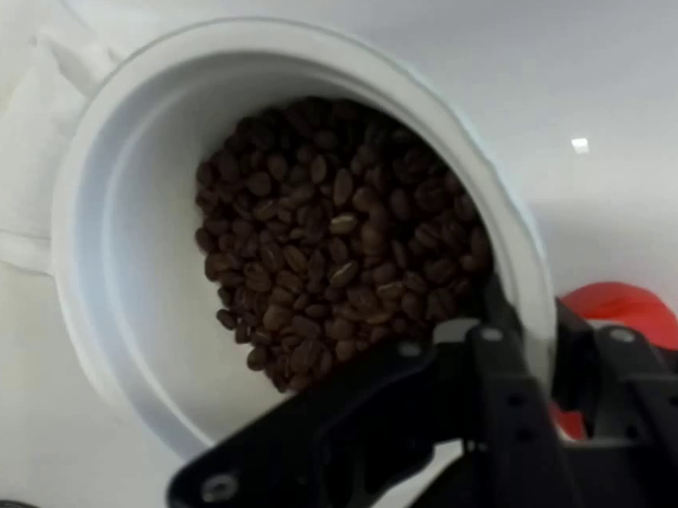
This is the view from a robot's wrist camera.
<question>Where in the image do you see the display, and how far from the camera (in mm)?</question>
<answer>The camera can't see the display from here.</answer>
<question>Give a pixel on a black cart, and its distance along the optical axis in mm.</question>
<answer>No black cart in view, so I can't say.</answer>
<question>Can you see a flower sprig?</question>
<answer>No.</answer>
